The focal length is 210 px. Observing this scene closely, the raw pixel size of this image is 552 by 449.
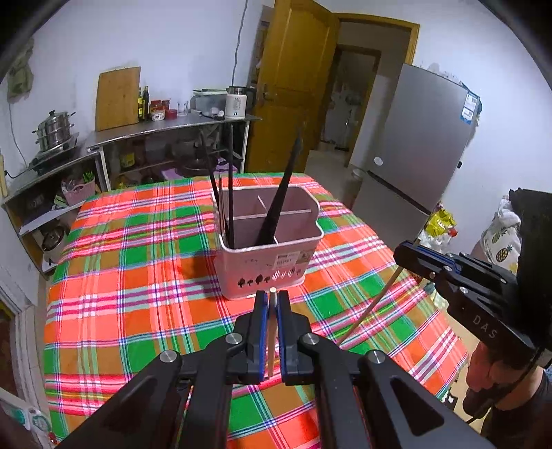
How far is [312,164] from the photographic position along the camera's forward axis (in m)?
2.791

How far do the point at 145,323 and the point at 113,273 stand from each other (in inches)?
4.83

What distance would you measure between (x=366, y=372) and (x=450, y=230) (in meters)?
1.572

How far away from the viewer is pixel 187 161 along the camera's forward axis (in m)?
1.391

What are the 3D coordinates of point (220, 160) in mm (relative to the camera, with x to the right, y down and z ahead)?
(-437, -666, 1609)

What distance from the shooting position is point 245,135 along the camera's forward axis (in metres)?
1.420

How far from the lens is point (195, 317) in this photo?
0.283 meters

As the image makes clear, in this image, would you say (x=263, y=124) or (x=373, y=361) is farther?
(x=263, y=124)

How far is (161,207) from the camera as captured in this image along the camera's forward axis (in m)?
0.449

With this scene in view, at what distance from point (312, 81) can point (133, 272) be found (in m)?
2.042

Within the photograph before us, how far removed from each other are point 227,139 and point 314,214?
1624mm

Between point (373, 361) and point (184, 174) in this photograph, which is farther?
point (184, 174)

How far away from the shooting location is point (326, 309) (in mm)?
334

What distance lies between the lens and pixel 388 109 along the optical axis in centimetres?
213.3

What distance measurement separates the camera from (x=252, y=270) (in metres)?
0.294

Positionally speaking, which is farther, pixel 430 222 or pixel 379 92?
pixel 379 92

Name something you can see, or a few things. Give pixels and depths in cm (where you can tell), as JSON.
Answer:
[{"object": "stick", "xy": [273, 332]}, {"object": "tabletop", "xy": [138, 276], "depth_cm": 30.3}, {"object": "counter", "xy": [172, 125], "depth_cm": 103.3}, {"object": "holder", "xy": [247, 267], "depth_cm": 28.5}, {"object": "fridge", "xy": [414, 145], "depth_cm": 89.5}]

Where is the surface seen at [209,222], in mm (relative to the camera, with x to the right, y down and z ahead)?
(-132, -38, 423)
